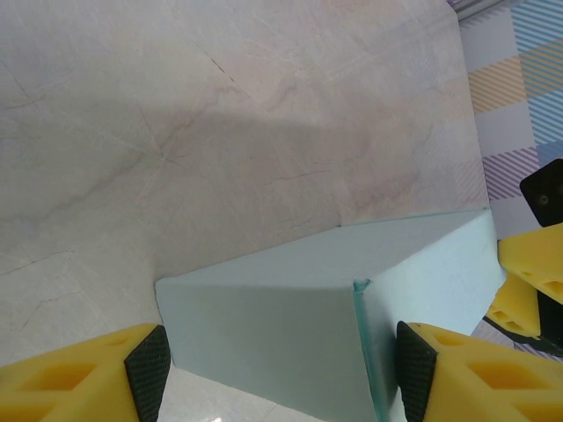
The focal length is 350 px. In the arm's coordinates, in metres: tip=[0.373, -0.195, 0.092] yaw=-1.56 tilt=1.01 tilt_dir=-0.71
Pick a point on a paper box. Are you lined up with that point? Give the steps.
Paper box: pixel (264, 290)
Going straight down, the gripper lands at: (143, 325)
Offset right in the image ≈ 0.003 m
Offset up in the image ≈ 0.014 m
Image right, in the arm's axes = (cos(yaw), sin(yaw)) = (cos(-1.56), sin(-1.56)) = (0.011, -1.000)
Image up, in the arm's axes = (-sin(yaw), cos(yaw)) = (1.000, 0.011)
Move = offset right × image right + offset up × image up = 0.003 × (0.011, -1.000) + 0.014 × (1.000, 0.011) = (0.014, -0.003) m
Goal = tip + move = (0.373, -0.195) + (0.014, -0.003) = (0.387, -0.198) m
Length of the move = √(0.014² + (-0.003)²) = 0.014 m
Lined up (within 0.02 m)? 0.014 < 0.02, so yes
